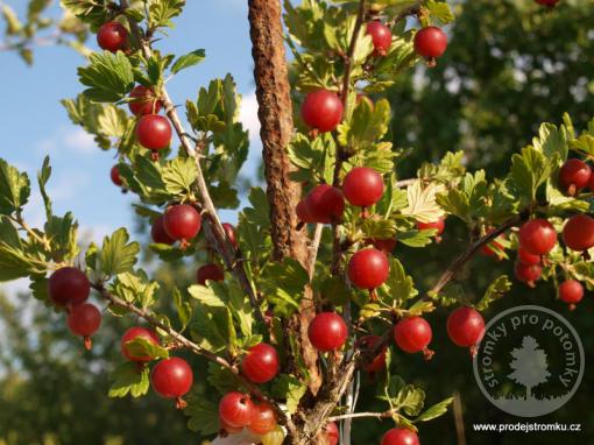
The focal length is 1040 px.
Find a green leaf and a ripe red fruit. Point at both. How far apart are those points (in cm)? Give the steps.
Green leaf: at (107, 77), depth ≈ 42.8 cm
Ripe red fruit: at (172, 379), depth ≈ 41.4 cm
Gap in the image plane ≈ 12.6 cm
Depth gap = 42.8 - 41.4 = 1.4 cm
Total distance = √(gap in the image plane² + depth gap²) = √(12.6² + 1.4²) = 12.7 cm
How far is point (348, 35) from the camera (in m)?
0.377
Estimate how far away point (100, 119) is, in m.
0.519
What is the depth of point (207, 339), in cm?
41.6
